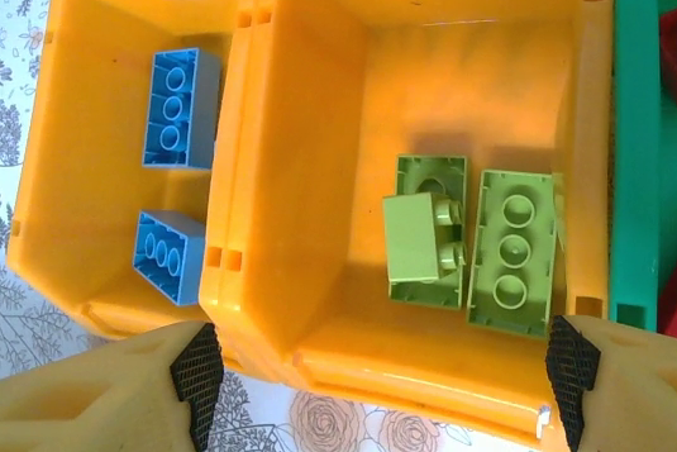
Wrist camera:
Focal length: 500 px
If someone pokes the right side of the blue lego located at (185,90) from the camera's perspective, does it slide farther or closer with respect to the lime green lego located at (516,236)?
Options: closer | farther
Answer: farther
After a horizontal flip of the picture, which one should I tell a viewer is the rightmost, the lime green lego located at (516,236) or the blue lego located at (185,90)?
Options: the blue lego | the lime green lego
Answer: the blue lego
